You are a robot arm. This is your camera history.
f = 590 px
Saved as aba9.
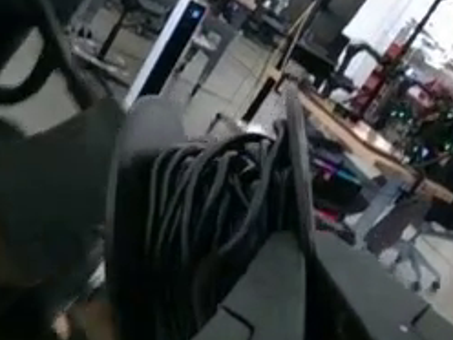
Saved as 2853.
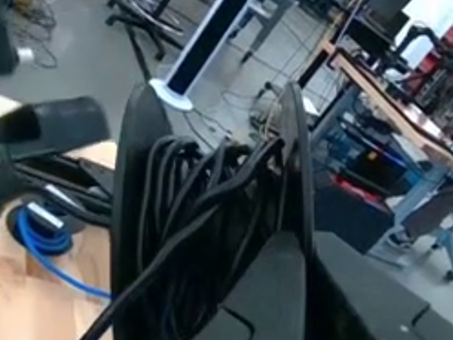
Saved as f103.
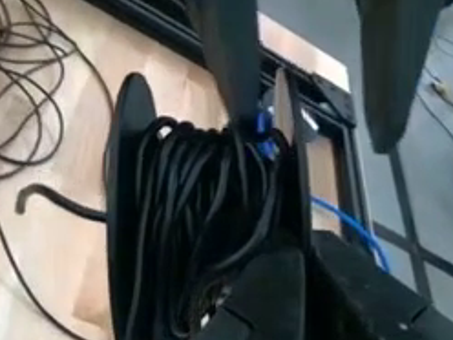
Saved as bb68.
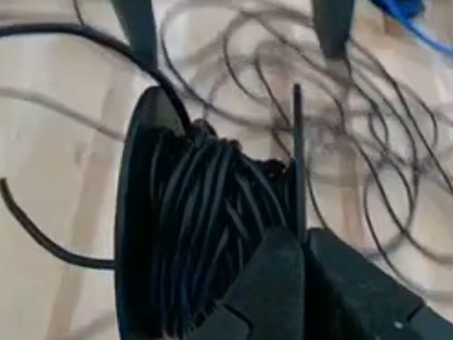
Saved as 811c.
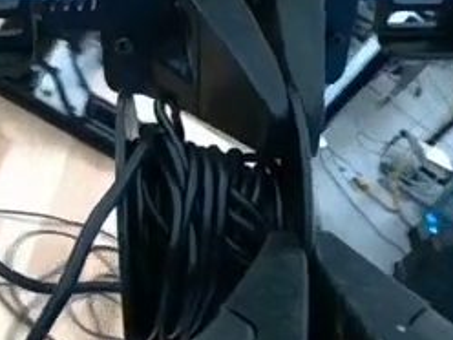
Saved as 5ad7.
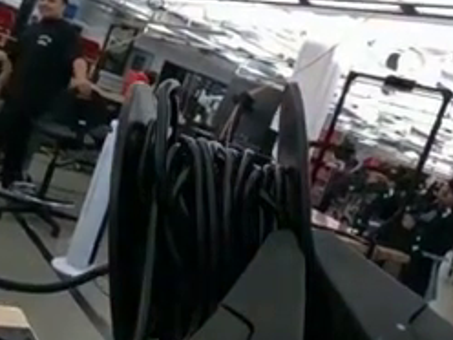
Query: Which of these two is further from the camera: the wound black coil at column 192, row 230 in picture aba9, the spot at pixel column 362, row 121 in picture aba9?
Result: The spot at pixel column 362, row 121 in picture aba9 sits farther back.
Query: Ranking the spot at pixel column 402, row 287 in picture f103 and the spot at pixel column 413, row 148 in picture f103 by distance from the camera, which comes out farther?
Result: The farther one is the spot at pixel column 413, row 148 in picture f103.
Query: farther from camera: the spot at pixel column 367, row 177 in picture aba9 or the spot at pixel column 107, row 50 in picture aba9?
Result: I think the spot at pixel column 107, row 50 in picture aba9.
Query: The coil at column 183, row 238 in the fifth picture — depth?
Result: 0.12 m.
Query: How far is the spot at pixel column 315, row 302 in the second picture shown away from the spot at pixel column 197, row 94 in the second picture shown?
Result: About 3.62 m, straight-line.
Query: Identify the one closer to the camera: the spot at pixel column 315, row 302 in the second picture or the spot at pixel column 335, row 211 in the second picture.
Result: I'd say the spot at pixel column 315, row 302 in the second picture.
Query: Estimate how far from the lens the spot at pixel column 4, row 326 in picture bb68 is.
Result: 0.28 m or so.
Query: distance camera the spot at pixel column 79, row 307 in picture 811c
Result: I'd say 0.48 m.
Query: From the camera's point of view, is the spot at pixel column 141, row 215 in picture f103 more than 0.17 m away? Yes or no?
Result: No.
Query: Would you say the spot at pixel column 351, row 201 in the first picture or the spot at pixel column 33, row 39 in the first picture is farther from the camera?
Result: The spot at pixel column 351, row 201 in the first picture is further.
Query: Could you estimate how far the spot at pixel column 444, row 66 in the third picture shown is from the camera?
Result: Roughly 3.53 m from the viewpoint.
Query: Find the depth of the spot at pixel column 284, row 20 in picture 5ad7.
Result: Somewhere near 5.12 m.
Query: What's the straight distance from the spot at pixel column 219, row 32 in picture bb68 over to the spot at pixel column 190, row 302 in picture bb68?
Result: About 0.34 m.
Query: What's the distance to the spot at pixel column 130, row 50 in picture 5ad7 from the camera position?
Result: The camera is 5.29 m from the spot at pixel column 130, row 50 in picture 5ad7.
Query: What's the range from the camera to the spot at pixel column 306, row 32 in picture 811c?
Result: Somewhere near 0.14 m.
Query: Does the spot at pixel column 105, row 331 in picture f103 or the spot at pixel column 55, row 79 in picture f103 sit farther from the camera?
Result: The spot at pixel column 55, row 79 in picture f103 is the more distant one.
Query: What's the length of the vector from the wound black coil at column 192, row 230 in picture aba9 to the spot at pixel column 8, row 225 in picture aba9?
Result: It's about 0.11 m.
